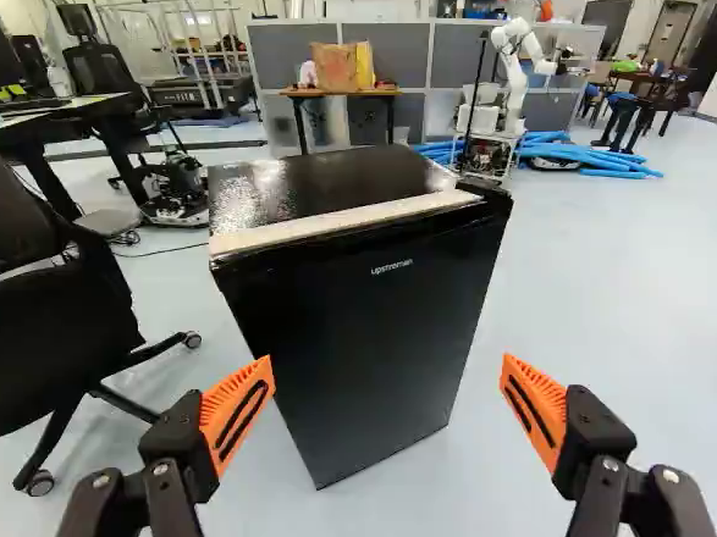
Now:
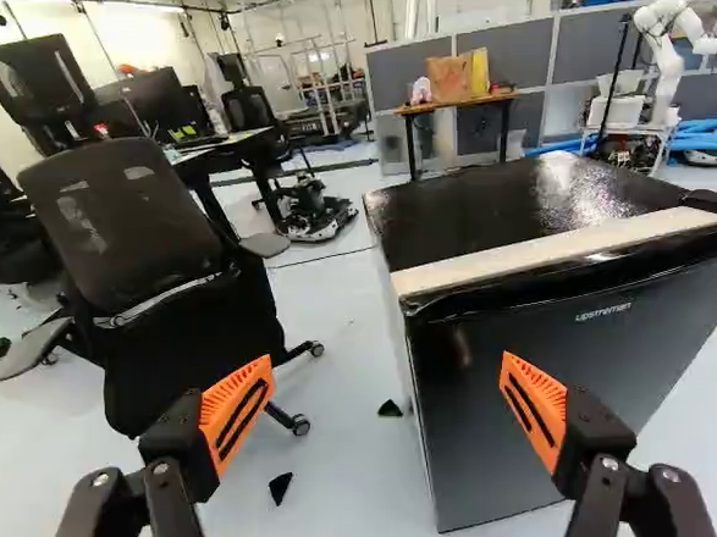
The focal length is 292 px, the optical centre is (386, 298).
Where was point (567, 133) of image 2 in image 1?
[444, 134]
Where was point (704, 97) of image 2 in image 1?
[546, 111]
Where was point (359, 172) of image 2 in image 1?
[248, 153]
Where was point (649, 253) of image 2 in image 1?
[418, 222]
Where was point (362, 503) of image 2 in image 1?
[244, 481]
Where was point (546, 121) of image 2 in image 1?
[427, 121]
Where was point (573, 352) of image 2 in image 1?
[380, 302]
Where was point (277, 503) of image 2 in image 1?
hidden
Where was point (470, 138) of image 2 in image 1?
[359, 129]
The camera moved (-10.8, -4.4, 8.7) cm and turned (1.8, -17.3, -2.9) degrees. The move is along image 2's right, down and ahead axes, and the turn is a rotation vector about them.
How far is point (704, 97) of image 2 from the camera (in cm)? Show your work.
Match in image 1: (546, 111)
Lens distortion: too large to triangulate
Depth: about 250.8 cm
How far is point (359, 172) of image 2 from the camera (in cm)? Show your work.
Match in image 1: (248, 153)
Lens distortion: small
With the camera's turn undone = (248, 153) rotated by (-1.8, 17.3, 2.9) degrees = (352, 172)
Disparity in x = 352 - 359 = -7 px, too small to triangulate
Depth: about 402.4 cm
